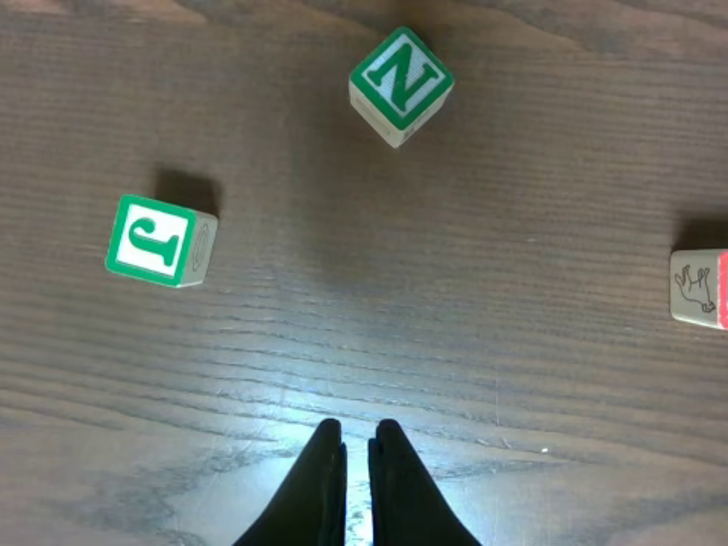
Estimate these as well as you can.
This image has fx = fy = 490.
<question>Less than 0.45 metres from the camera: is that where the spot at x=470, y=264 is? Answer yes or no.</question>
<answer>yes</answer>
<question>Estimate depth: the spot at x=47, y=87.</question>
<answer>roughly 0.211 metres</answer>
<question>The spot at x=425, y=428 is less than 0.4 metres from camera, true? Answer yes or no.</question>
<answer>yes</answer>
